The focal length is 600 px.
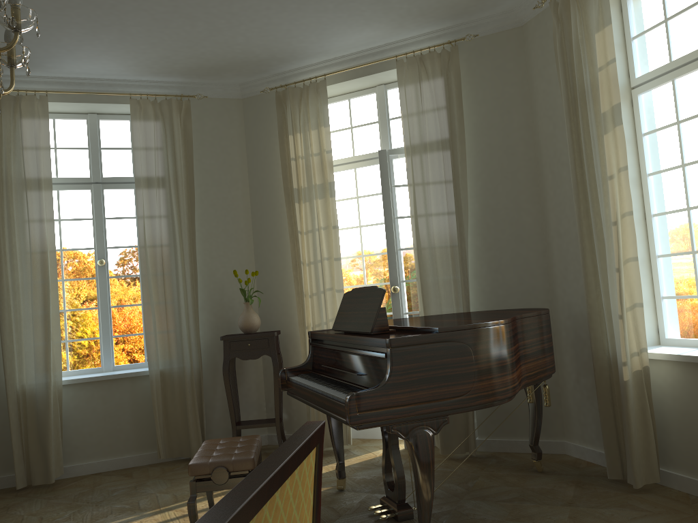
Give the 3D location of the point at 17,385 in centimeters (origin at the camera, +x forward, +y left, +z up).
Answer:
(516, 283, -106)

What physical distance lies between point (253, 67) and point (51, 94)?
1870 mm

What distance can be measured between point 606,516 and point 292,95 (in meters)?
4.26

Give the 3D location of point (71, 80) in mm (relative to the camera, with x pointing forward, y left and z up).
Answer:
(5565, 2551, 1666)

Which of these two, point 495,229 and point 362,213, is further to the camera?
point 362,213

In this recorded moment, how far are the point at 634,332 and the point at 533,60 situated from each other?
2360 mm

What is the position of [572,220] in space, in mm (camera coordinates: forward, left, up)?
(4566, -1691, 311)

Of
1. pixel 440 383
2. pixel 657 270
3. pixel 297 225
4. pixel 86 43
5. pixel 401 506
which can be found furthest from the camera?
pixel 297 225

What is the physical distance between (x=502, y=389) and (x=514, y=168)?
2.32 meters

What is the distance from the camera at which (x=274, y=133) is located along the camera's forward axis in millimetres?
6005

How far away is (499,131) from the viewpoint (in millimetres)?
5056

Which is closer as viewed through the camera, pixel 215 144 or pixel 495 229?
pixel 495 229

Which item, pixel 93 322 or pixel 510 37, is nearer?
pixel 510 37

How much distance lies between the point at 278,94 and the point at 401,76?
126 cm

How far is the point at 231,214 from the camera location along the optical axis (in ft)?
19.8

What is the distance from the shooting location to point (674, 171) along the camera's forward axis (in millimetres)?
4068

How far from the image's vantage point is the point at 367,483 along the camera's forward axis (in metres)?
4.47

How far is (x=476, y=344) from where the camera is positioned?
3216 mm

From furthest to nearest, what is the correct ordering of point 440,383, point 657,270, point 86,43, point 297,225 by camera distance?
point 297,225 > point 86,43 > point 657,270 > point 440,383

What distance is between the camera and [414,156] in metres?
5.14

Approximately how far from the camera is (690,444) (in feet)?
12.2

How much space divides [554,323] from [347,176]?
2432 millimetres

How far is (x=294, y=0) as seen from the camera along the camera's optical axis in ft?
14.7
